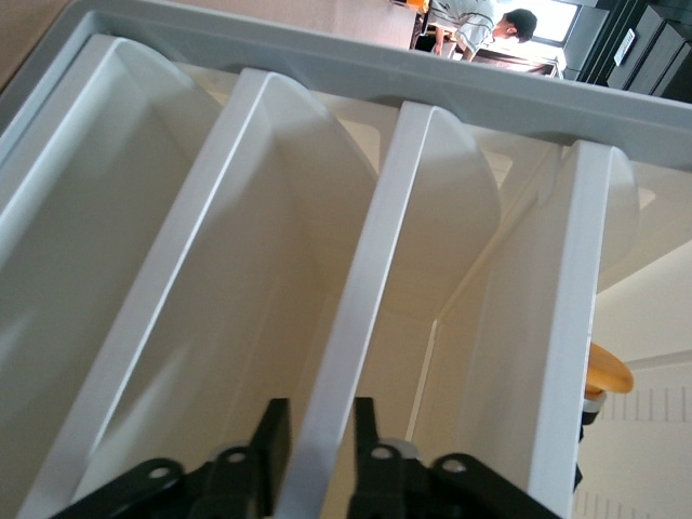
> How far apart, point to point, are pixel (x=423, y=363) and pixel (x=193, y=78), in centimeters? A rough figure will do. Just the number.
32
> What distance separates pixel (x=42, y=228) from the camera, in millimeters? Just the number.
165
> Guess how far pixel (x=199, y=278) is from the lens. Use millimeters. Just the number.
164
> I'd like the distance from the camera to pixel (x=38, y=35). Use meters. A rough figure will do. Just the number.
0.17
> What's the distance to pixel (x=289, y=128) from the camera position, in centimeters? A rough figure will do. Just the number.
19
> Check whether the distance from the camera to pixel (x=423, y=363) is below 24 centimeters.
No.
